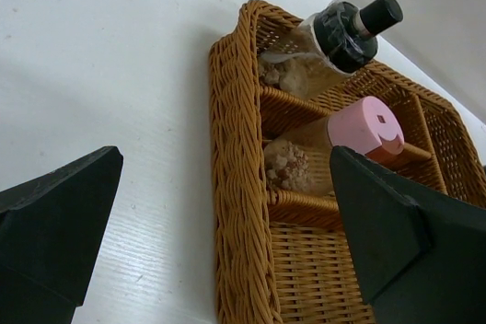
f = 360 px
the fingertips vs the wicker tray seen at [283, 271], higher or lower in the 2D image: higher
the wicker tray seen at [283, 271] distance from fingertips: 18 cm
